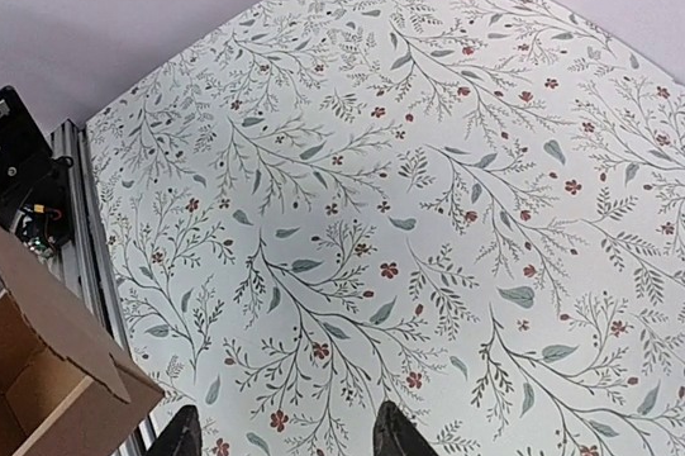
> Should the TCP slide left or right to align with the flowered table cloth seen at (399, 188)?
Right
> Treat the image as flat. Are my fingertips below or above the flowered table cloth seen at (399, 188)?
Below
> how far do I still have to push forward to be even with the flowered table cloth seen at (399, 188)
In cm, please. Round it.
33 cm
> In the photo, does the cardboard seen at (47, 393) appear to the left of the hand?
Yes
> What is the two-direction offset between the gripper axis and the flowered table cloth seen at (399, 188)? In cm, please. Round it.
Right by 12 cm, down by 8 cm
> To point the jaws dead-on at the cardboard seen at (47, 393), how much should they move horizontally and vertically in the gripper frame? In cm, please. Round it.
Left by 16 cm, down by 13 cm
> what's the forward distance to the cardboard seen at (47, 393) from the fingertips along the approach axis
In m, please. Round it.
0.10 m
